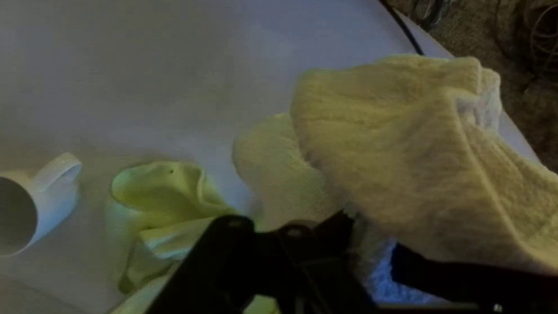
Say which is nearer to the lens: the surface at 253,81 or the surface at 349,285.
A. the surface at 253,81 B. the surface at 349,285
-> B.
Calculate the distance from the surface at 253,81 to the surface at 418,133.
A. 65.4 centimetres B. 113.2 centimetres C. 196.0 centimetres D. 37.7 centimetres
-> D.
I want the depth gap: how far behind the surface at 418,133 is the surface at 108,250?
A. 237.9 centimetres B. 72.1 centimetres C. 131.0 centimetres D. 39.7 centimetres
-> D.
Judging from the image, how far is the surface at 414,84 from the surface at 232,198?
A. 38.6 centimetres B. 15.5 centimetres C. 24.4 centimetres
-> A.
